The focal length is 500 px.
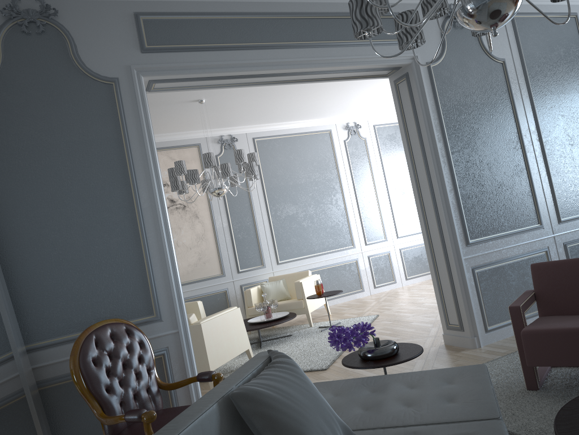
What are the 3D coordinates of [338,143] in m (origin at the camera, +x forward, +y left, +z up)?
(7.71, -0.76, 1.01)

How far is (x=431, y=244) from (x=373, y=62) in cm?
146

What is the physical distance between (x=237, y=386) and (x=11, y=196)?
190 centimetres

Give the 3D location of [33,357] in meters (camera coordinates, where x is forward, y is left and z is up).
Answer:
(2.60, 1.33, -0.77)

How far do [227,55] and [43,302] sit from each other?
183 cm

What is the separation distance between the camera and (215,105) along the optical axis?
5820mm

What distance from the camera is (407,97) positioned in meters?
3.94

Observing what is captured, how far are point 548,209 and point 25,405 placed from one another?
394cm

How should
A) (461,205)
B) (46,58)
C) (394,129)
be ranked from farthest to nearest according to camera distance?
(394,129)
(461,205)
(46,58)

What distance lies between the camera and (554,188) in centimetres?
422

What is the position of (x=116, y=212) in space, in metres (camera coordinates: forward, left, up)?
(2.86, 0.99, -0.02)

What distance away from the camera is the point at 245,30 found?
10.9ft

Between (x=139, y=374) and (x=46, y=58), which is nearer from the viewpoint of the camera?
(x=139, y=374)

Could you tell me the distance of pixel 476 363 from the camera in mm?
3340

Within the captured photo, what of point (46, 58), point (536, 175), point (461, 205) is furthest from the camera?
point (536, 175)

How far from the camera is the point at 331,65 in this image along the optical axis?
11.6 feet

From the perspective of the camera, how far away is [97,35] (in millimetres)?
2949

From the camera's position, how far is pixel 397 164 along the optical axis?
318 inches

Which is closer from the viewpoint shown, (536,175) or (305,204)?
(536,175)

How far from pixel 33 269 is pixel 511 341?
3241 mm

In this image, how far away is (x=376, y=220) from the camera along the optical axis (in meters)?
7.78

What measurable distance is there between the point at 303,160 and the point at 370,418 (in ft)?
19.2

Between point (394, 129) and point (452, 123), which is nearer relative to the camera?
point (452, 123)
